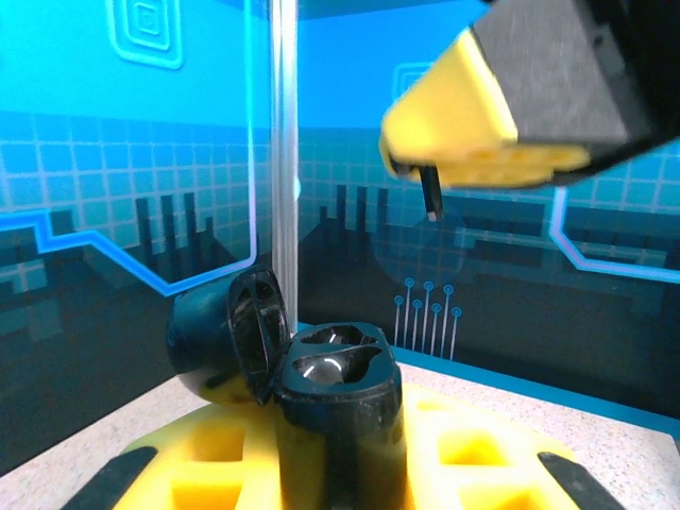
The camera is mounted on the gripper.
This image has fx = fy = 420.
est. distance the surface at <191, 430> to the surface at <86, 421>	0.611 m
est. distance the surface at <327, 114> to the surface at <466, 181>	0.661 m
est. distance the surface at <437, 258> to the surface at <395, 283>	0.096 m
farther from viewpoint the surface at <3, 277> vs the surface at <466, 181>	the surface at <3, 277>
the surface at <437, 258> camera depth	0.739 m
